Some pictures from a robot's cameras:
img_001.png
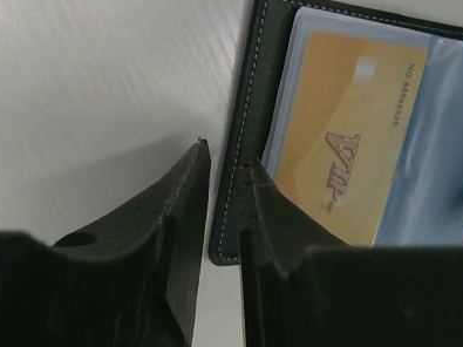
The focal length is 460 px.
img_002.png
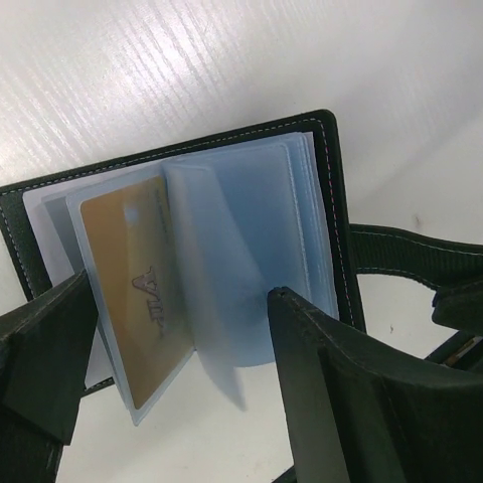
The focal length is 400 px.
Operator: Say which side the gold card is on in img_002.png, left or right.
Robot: Left.
